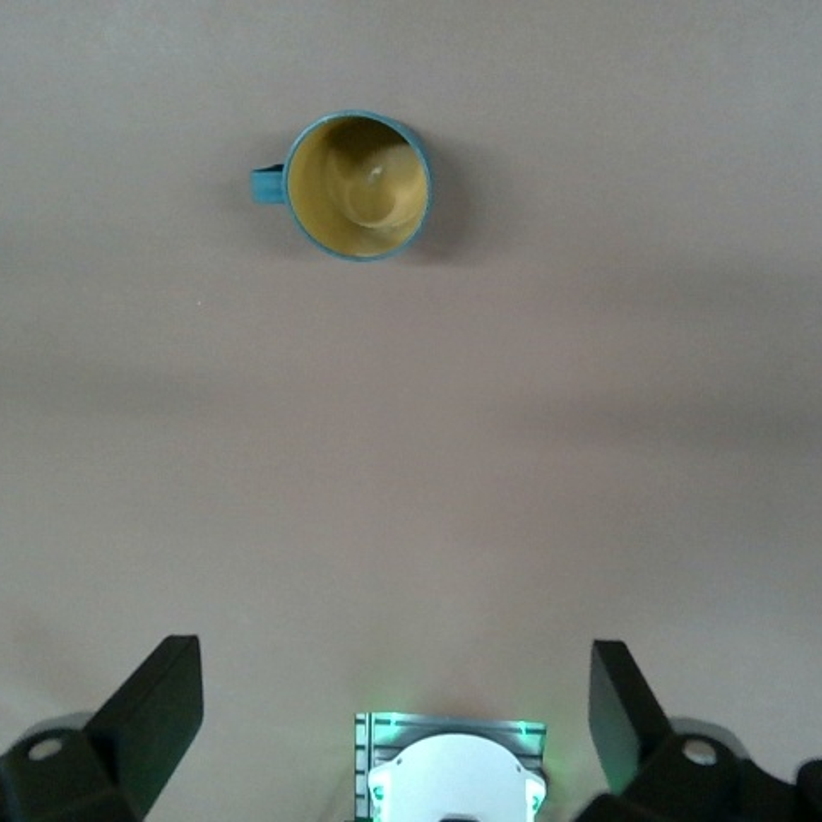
Input: What's the distance to the cup from the camera position? I need it in centimetres.
Output: approx. 46.1 centimeters
Input: What planar move lines the claw up with the cup, no forward motion? I need it in centimetres.
Output: 5.2 centimeters left, 18.6 centimeters up
